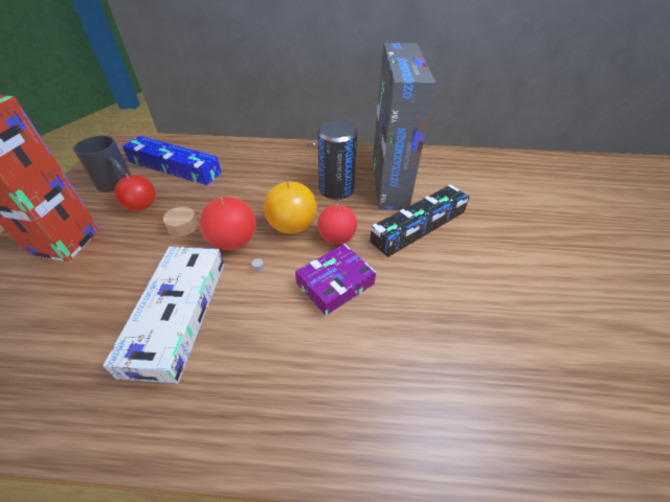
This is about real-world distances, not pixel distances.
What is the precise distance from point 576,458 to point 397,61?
536 mm

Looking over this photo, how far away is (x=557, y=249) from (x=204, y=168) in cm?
61.7

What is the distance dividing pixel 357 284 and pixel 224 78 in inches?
28.33

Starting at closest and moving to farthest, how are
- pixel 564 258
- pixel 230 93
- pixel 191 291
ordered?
pixel 191 291 < pixel 564 258 < pixel 230 93

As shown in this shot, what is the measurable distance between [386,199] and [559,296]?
11.55 inches

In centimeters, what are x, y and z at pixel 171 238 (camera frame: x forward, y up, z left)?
(56.2, 1.9, 26.4)

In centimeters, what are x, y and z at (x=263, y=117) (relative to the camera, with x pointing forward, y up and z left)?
(96.1, 36.8, 19.8)

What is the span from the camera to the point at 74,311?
18.29 inches

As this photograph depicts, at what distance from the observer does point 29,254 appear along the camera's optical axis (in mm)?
531

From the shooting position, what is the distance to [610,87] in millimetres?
842

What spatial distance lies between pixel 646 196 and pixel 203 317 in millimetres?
801

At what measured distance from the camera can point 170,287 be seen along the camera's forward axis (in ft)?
1.48

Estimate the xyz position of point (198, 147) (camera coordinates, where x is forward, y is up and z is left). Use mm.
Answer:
(760, 224, 297)

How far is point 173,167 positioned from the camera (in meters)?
0.67

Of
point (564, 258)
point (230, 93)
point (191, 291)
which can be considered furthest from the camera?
point (230, 93)

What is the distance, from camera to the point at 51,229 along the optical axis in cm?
49.1

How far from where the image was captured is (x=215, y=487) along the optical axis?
329 millimetres

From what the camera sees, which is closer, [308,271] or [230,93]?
[308,271]

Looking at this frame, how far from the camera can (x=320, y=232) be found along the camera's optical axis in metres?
0.53

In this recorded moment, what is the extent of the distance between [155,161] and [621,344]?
801 millimetres

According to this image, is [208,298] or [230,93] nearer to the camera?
[208,298]

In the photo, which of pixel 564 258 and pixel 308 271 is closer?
pixel 308 271

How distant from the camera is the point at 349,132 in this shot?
561 millimetres
